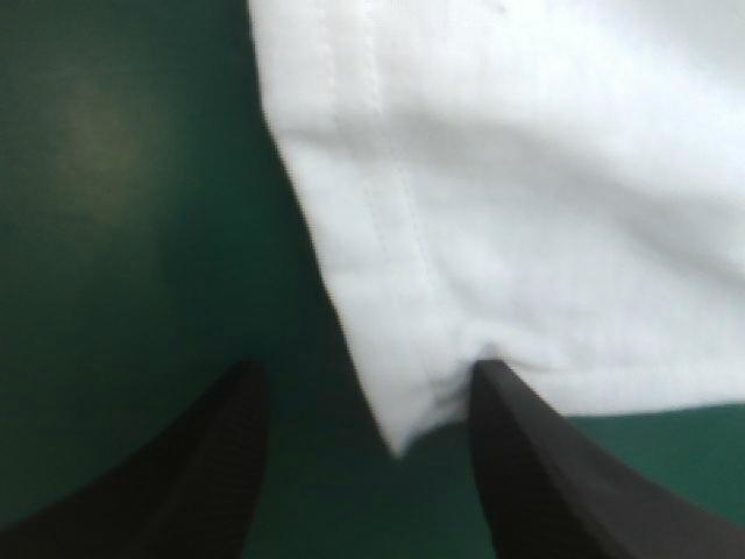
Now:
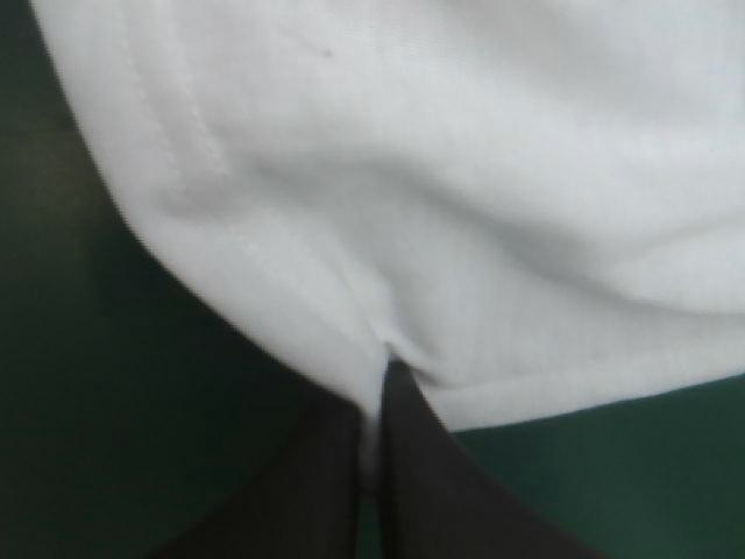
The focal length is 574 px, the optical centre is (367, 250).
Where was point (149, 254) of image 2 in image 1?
[285, 197]
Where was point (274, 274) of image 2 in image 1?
[398, 227]
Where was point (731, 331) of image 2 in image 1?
out of view
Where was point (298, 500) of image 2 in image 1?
on the gripper
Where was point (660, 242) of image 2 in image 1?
out of view
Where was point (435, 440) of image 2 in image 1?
on the gripper
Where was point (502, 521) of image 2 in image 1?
on the gripper
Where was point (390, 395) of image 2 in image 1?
on the gripper
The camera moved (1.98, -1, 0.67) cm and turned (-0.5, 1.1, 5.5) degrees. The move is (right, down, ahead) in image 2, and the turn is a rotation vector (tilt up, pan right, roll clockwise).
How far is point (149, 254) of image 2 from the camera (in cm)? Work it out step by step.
Match in image 1: (285, 197)
Lens distortion: small
Without the rotation = (285, 197) rotated by (0.5, -1.1, -5.5) degrees = (269, 200)
Parallax in x = 269 - 149 = 120 px
Pixels from centre = 269 - 367 = -98 px
Depth = (focal length · move right - pixels from centre · move ahead) / parallax = (574 · 1.98 - (-98) · 0.67) / 120 = (1136.52 - (-65.66)) / 120 = 1202.18 / 120 = 10.0 cm
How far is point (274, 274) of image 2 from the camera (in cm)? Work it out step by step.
Match in image 1: (398, 227)
Lens distortion: small
Without the rotation = (398, 227) rotated by (0.5, -1.1, -5.5) degrees = (384, 220)
Parallax in x = 384 - 274 = 110 px
Pixels from centre = 384 - 367 = 17 px
Depth = (focal length · move right - pixels from centre · move ahead) / parallax = (574 · 1.98 - 17 · 0.67) / 110 = (1136.52 - 11.39) / 110 = 1125.13 / 110 = 10.2 cm
